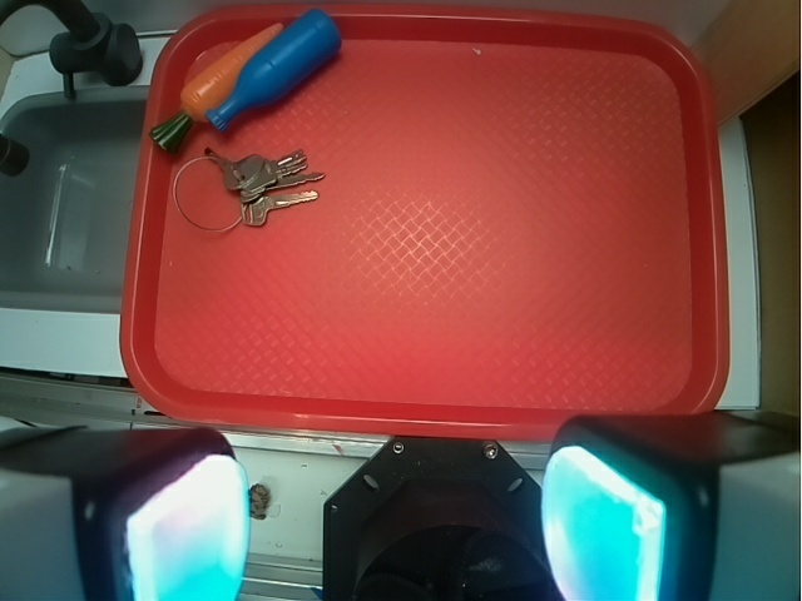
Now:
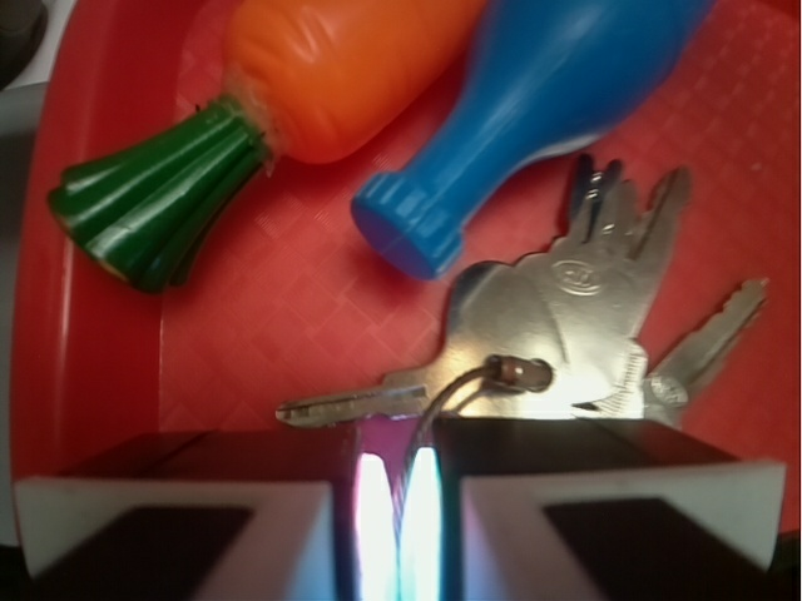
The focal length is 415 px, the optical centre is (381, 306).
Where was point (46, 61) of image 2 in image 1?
[144, 77]
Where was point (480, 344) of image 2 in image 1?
[245, 156]
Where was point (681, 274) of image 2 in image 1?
[309, 143]
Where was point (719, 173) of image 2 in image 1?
[332, 114]
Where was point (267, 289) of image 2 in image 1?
[199, 143]
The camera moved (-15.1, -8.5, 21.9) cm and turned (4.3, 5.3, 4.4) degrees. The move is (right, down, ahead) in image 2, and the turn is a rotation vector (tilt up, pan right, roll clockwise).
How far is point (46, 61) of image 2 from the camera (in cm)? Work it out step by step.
In image 1: (144, 77)
Lens distortion: too large to triangulate
Depth by eye ≈ 9.7 cm
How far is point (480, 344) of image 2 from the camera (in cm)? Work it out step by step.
In image 1: (245, 156)
Lens distortion: small
With the camera's turn undone = (245, 156) rotated by (-4.3, -5.3, -4.4) degrees = (195, 198)
Shift in x = 195 - 480 = -285 px
Pixels from centre = 195 - 381 = -186 px
Depth = (focal length * move right - pixels from centre * move ahead) / shift = (415 * (-15.1) - (-186) * 21.9) / (-285) = (-6266.5 - (-4073.4)) / (-285) = -2193.1 / (-285) = 7.7 cm
